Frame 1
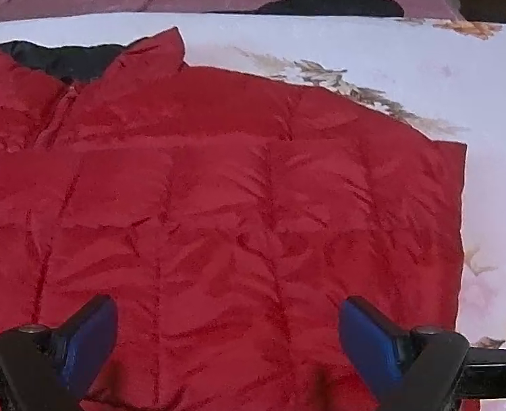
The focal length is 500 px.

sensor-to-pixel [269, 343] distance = 19.5 cm.
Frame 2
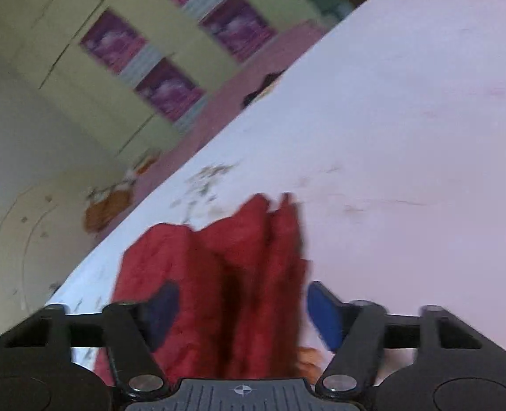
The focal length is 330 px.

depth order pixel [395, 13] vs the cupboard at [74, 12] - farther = The cupboard at [74, 12].
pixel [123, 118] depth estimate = 247.6 cm.
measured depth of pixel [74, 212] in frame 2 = 192.7 cm.
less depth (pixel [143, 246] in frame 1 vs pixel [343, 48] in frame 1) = Pixel [143, 246] in frame 1.
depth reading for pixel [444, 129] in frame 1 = 34.5 cm.
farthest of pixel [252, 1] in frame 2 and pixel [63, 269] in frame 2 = Pixel [252, 1] in frame 2.
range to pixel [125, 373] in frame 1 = 18.4 cm.
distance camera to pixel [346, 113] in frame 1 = 33.3 cm.
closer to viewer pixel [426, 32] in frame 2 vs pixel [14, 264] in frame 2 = Pixel [426, 32] in frame 2.
